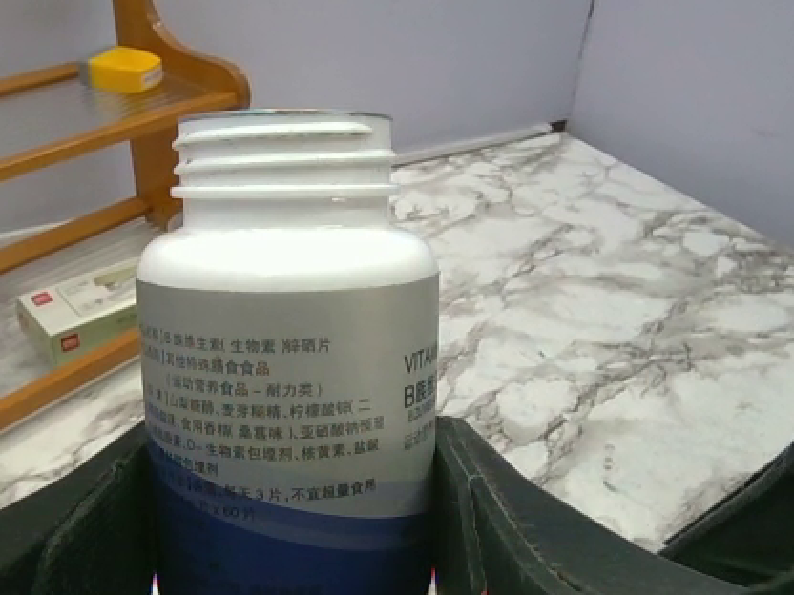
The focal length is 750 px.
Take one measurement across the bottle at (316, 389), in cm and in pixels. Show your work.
Physical span ≈ 4.6 cm
Opposite edges: (146, 389), (434, 389)
Span in pixels = 434 − 146 = 288 px
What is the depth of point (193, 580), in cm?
11.8
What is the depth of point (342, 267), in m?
0.11
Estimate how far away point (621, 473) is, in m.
0.48
